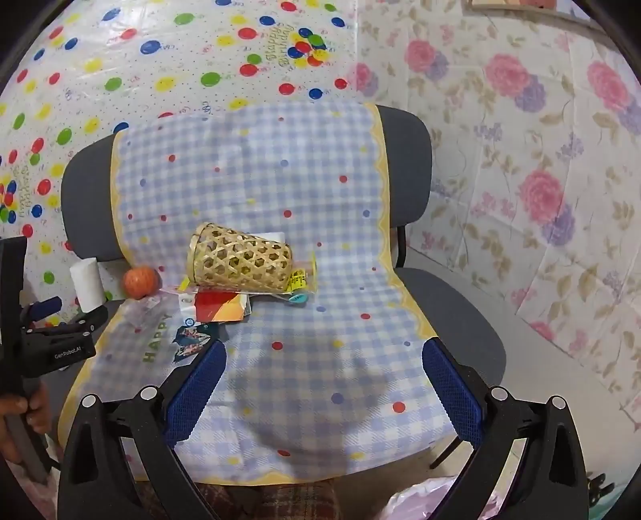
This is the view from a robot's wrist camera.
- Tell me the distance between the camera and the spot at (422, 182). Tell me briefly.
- Roughly 19.1 inches.
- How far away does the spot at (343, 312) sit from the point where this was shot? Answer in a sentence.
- I'd say 15.8 inches.
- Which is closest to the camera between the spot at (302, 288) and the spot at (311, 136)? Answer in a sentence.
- The closer one is the spot at (302, 288).
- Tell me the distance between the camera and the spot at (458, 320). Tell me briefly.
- Maybe 14.0 inches.
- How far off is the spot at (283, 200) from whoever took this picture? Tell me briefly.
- 18.1 inches.
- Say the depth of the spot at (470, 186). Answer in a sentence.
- I'd estimate 19.1 inches.
